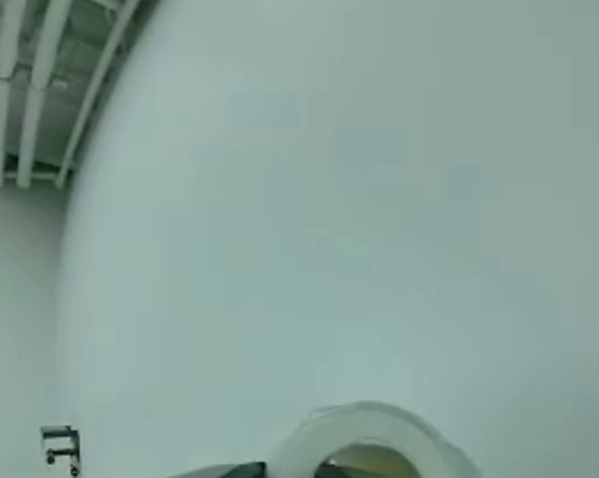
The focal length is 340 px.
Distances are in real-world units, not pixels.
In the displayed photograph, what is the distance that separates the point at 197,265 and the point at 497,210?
294 millimetres

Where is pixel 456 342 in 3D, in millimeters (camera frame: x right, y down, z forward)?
(74, 47, 147)

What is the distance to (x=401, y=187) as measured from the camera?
0.192 m

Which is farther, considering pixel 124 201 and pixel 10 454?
pixel 10 454

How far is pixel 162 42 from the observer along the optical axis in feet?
2.595

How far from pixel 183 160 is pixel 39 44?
130.1cm

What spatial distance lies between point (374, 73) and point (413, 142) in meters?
0.069

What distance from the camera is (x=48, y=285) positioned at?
5.775ft

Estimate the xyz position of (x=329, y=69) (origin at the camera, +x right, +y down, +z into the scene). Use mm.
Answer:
(23, -135, 266)

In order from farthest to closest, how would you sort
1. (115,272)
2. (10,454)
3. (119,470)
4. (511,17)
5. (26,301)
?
(26,301)
(10,454)
(115,272)
(119,470)
(511,17)

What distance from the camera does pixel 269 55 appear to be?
1.132ft

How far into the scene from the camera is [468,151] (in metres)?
0.167

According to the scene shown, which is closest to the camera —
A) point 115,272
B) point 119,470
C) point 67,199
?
point 119,470

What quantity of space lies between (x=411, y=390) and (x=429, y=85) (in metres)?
0.172

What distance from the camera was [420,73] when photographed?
0.200 metres

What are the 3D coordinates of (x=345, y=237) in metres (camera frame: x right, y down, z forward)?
(0.028, -0.001, 0.215)

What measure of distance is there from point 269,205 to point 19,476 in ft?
6.905

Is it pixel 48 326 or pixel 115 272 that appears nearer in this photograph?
pixel 115 272

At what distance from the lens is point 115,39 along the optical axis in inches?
46.62

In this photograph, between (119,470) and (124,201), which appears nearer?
(119,470)

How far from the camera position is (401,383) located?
16.2 cm

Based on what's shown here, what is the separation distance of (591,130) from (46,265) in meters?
2.351

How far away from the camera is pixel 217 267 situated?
1.071ft
